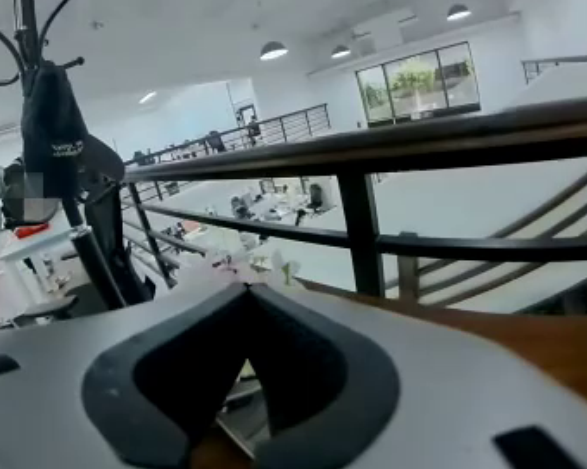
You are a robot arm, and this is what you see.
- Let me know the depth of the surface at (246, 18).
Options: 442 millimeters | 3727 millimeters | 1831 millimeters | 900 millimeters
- 3727 millimeters
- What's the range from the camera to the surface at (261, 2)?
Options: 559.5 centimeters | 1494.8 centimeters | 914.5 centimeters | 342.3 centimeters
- 342.3 centimeters
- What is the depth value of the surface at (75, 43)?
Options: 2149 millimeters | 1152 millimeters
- 2149 millimeters
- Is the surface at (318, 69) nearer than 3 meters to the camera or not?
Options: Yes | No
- No
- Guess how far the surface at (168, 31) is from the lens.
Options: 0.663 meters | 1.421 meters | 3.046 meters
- 3.046 meters
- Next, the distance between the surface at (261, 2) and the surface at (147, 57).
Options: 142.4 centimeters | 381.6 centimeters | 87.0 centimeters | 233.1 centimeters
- 233.1 centimeters
